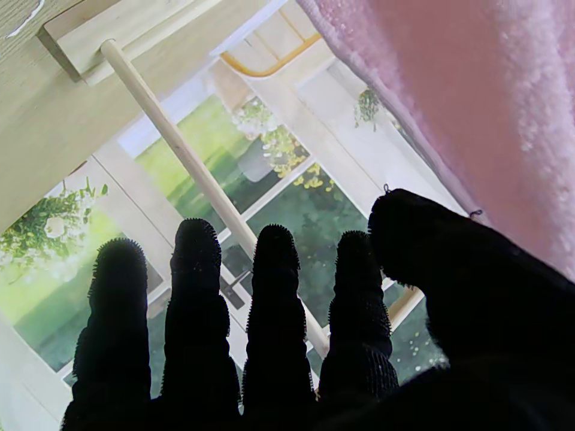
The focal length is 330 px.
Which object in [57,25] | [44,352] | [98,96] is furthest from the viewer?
[44,352]

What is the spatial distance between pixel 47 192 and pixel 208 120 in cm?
25.2

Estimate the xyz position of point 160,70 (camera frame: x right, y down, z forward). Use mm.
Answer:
(-162, -184, 416)

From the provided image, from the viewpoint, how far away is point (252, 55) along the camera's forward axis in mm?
515

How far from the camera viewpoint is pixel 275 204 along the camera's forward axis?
1.669 ft

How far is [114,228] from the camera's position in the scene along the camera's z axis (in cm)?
50.5

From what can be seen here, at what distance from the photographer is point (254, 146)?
0.509m

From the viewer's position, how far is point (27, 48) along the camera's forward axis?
0.247 meters

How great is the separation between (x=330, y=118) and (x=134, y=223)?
347 millimetres

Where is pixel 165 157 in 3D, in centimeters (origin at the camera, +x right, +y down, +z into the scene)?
(-19.0, -9.1, 50.9)

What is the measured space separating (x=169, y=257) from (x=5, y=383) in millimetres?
303

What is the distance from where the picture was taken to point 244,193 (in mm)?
508

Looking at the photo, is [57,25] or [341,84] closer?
[57,25]

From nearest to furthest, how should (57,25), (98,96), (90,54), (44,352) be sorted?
(57,25) → (90,54) → (98,96) → (44,352)

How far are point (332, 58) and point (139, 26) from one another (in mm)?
312

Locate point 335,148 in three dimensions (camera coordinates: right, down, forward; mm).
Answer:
(74, -104, 510)

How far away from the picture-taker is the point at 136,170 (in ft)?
1.675

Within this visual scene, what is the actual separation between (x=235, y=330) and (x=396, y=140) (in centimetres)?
39.3

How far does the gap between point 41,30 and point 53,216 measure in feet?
1.066

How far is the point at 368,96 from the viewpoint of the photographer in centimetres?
51.6

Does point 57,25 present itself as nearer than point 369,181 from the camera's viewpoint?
Yes

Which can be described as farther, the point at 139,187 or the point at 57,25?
the point at 139,187

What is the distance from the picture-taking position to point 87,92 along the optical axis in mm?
344
